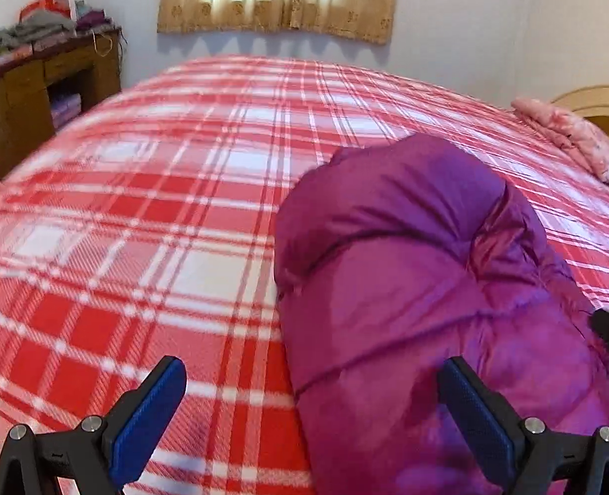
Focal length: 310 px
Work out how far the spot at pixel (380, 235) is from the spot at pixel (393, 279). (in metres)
The segment joining the spot at pixel (380, 235) and the spot at pixel (393, 279) has a length of 0.026 metres.
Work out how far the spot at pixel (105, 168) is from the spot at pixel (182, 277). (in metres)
The segment joining the spot at pixel (105, 168) and the spot at pixel (182, 277) has a length of 0.203 metres.
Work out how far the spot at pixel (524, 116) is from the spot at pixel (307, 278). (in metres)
The segment joining the spot at pixel (524, 116) and the spot at pixel (307, 278) has a length of 1.359 metres.
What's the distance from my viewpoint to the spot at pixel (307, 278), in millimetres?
From the lens, the spot at pixel (307, 278) is about 157 millimetres away.
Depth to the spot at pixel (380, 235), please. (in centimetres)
The distance between the lens and the spot at pixel (380, 235) is 15.0 centimetres.
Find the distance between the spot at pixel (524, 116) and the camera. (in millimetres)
The spot at pixel (524, 116) sits 969 millimetres from the camera.
